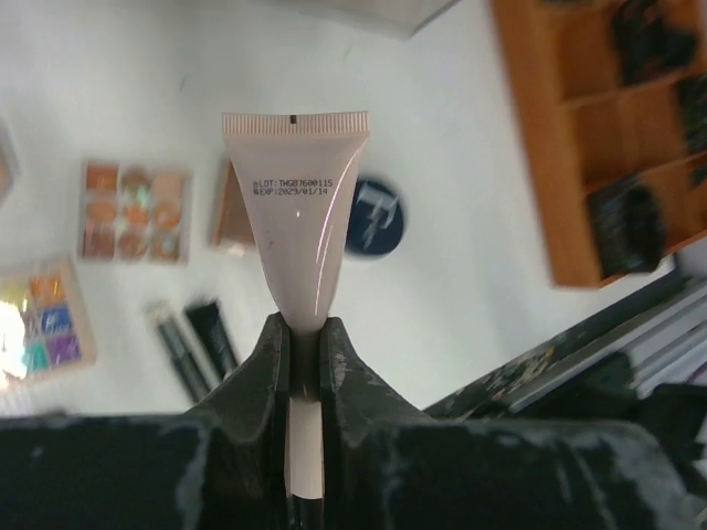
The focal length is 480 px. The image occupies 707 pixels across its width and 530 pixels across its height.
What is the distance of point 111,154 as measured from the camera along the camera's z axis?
0.304 m

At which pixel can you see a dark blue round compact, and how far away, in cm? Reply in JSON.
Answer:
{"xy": [375, 218], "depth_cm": 37.3}

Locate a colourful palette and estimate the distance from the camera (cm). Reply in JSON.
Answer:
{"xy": [21, 326], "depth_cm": 27.4}

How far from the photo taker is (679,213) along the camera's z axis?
1.833ft

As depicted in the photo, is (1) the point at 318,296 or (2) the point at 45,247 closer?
(1) the point at 318,296

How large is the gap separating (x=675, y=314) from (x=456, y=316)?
338 millimetres

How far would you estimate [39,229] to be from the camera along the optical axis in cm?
28.4

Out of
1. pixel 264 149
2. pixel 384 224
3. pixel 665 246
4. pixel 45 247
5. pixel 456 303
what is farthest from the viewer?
pixel 665 246

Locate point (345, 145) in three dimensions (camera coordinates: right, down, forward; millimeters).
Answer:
(-2, -31, 125)

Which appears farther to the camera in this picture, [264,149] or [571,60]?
[571,60]

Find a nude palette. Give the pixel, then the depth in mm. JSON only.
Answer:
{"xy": [134, 210], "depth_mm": 306}

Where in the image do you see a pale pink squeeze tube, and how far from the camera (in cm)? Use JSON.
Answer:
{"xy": [295, 210], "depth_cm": 12.3}

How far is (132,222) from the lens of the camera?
306 millimetres

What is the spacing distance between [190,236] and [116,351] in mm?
91

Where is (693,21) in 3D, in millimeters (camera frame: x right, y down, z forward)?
(373, -269, 556)

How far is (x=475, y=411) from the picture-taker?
0.461m

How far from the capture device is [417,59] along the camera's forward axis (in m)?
0.426

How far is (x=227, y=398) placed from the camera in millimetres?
83

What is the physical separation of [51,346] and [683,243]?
0.608 meters

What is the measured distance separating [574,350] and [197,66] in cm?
46.1

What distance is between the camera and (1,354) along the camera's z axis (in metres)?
0.269
